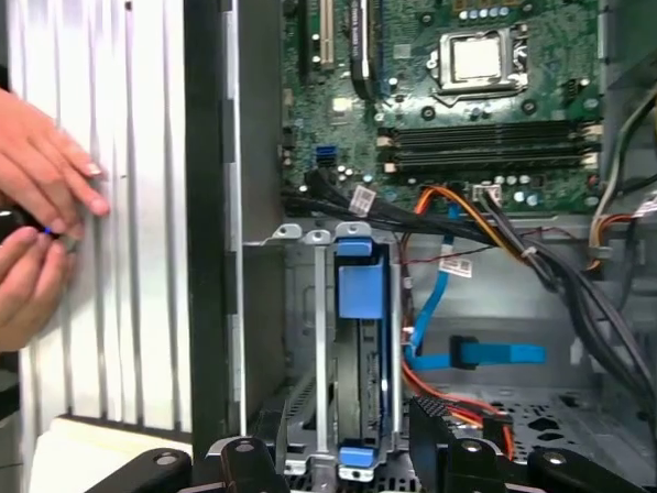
How far from the camera would you say point x=233, y=456 is?
10.1 centimeters
Hey, which is nearer the camera, point x=351, y=3 or point x=389, y=304?
Point x=389, y=304
Which lies at the greater depth: point x=293, y=33 or point x=123, y=286?
Point x=123, y=286
